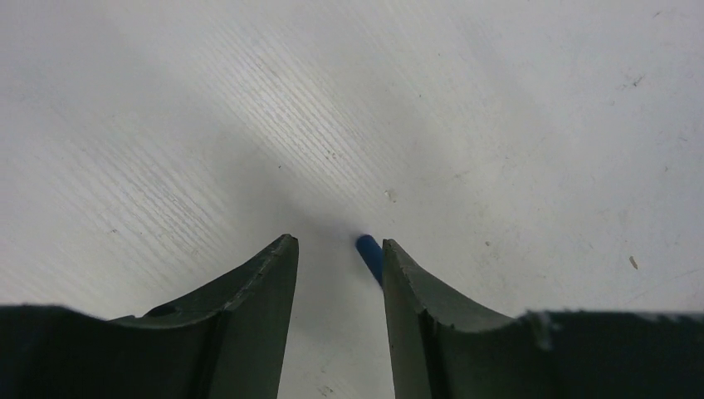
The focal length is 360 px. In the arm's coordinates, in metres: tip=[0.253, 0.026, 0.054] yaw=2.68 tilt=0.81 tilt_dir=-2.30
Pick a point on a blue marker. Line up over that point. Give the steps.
Blue marker: pixel (368, 247)
Where the gripper would land: (317, 226)
Offset right in the picture ≈ 0.027 m
Offset up in the picture ≈ -0.012 m
Picture right, in the arm's axes = (cos(yaw), sin(yaw)) = (cos(2.68), sin(2.68)) = (-0.895, 0.445)
Picture up, in the arm's axes = (-sin(yaw), cos(yaw)) = (-0.445, -0.895)
Move = offset right × picture right + offset up × picture up = 0.027 × (-0.895, 0.445) + (-0.012) × (-0.445, -0.895) = (-0.019, 0.023) m
Goal = tip + move = (0.253, 0.026) + (-0.019, 0.023) = (0.234, 0.049) m
Length of the move = √((-0.019)² + 0.023²) = 0.030 m
Lined up before the move (within 0.02 m)? 0.030 ≥ 0.02, so no
